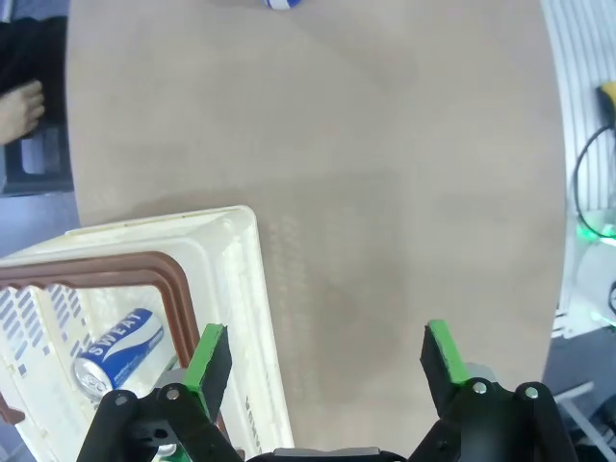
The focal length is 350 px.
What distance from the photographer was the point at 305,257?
1.201 ft

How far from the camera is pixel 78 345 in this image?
349 mm

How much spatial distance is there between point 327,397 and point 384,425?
0.309ft

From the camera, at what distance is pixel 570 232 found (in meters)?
0.478

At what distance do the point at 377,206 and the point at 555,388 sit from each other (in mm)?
1794

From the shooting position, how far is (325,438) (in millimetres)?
423

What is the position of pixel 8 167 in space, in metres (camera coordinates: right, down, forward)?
(-0.920, -0.213, 0.774)

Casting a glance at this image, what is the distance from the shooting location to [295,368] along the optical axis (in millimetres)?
398

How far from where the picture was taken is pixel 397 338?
38.4 cm

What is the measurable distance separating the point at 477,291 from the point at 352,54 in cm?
29.3

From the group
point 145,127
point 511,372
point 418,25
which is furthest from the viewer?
point 511,372

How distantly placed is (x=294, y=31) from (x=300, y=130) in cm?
10.6

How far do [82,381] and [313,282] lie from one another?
0.264 m

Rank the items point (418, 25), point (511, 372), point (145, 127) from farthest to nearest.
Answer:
1. point (511, 372)
2. point (145, 127)
3. point (418, 25)

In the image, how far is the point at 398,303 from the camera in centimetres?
37.4

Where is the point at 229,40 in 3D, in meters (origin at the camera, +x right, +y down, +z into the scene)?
(-0.081, -0.204, 0.317)

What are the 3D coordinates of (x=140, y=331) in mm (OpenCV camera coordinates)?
(-183, 103, 343)

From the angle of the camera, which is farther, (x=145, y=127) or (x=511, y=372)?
(x=511, y=372)

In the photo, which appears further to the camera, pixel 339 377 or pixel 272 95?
pixel 339 377

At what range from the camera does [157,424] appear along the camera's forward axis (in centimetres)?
8.2

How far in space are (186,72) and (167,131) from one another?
0.217 feet

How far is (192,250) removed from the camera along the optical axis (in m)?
0.178

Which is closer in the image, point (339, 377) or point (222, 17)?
point (222, 17)
